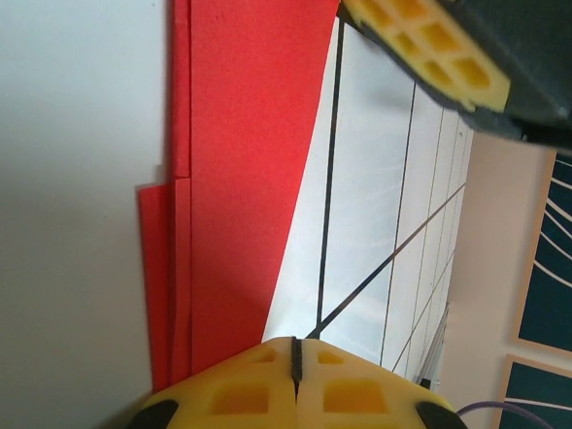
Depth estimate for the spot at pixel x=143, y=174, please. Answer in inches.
2.3 inches

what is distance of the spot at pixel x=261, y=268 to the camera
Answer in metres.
0.091 metres

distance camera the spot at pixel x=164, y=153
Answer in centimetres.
6.2 centimetres

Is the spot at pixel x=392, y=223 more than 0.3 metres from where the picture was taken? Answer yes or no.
no

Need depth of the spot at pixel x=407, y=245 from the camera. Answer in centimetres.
24.5 centimetres

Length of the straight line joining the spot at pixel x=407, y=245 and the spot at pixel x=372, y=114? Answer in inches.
4.9 inches

